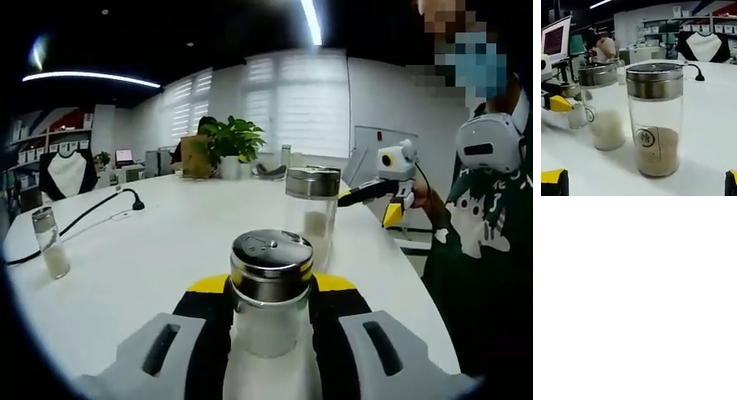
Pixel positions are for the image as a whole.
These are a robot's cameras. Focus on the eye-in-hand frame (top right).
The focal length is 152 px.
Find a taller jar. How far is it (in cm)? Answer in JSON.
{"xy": [655, 119], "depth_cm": 13.1}
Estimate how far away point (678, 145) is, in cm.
15.8
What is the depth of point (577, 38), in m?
1.65
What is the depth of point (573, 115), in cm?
26.6
